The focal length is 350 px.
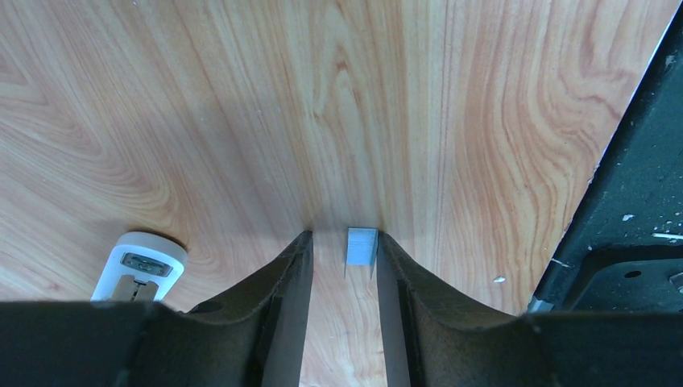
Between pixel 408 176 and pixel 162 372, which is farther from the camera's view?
pixel 408 176

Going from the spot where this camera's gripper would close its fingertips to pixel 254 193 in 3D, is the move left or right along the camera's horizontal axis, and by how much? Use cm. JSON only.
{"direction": "left", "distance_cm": 3.4}

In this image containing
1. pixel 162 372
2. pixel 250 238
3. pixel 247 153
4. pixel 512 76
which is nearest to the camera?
pixel 162 372

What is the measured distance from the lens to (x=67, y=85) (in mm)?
98

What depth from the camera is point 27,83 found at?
9.7cm

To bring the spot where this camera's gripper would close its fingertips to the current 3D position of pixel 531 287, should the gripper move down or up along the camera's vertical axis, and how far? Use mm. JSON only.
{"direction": "down", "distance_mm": 30}

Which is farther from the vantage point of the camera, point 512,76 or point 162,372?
point 512,76

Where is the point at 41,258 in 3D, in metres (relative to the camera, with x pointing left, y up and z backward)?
(0.148, -0.030, -0.167)

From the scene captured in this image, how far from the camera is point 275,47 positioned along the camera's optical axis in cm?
8.9

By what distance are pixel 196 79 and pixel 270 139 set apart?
1.06 inches

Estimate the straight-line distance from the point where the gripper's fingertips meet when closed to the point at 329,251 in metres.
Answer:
0.014

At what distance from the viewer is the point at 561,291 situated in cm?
17.8

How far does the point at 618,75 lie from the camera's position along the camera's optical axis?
93 millimetres

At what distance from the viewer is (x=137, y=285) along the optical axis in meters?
0.142

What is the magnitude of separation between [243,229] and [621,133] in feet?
0.457

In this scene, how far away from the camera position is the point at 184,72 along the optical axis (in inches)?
3.72

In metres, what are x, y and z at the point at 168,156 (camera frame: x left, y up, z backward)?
(0.060, 0.014, -0.117)

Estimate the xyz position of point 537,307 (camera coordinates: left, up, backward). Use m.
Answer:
(-0.106, -0.062, -0.193)

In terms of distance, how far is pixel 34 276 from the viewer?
0.180 metres

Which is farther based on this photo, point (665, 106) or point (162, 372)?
point (665, 106)

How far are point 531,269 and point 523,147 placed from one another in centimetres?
8.2

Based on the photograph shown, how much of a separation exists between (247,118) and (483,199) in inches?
3.50

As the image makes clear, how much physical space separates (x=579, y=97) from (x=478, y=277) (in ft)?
0.336

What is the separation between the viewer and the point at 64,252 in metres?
0.162

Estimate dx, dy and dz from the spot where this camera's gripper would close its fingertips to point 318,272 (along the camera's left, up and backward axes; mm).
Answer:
(13, -20, -23)

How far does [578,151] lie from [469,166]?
0.113 ft

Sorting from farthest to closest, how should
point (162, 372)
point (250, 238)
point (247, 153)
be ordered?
1. point (250, 238)
2. point (247, 153)
3. point (162, 372)
